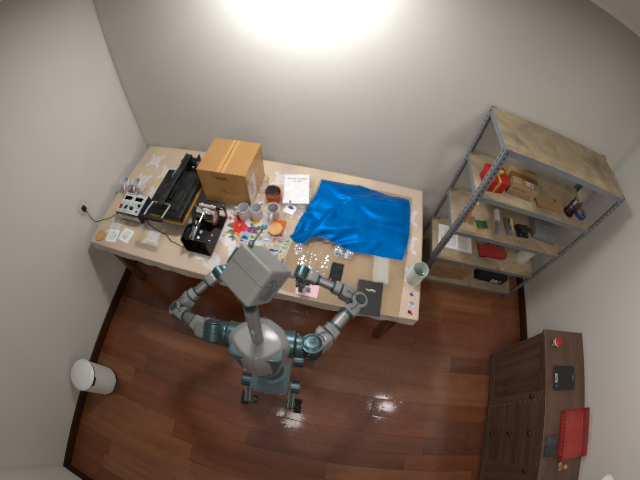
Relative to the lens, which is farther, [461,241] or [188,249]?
[461,241]

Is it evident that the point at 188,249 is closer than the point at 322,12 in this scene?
No

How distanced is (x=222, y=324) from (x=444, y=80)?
5.564 feet

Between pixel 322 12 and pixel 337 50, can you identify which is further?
pixel 337 50

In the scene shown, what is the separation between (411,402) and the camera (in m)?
2.09

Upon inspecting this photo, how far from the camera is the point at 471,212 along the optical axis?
1.86 meters

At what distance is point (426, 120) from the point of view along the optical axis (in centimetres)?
169.5

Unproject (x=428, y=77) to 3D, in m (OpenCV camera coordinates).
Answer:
(0.595, -0.892, 1.448)

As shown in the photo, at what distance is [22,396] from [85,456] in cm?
88.1

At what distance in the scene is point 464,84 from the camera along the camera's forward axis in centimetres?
141.8

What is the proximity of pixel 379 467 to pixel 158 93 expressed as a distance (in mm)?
3209

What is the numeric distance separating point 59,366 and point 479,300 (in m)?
3.62

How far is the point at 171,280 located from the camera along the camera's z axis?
2502 millimetres

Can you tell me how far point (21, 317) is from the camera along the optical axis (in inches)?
48.75

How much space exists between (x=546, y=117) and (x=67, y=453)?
14.191ft

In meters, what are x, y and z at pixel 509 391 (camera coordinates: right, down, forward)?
(1.428, 1.142, 1.806)

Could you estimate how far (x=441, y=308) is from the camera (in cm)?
251.4

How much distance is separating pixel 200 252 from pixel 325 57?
1374 millimetres

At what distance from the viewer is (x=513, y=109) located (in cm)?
144.0

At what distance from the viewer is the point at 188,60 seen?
5.229 ft

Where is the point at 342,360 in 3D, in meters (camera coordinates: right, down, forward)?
(0.175, 0.938, 2.257)

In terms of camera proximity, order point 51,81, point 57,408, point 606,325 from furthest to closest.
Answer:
point 57,408 > point 606,325 > point 51,81

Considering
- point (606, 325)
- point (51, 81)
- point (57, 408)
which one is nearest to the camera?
point (51, 81)
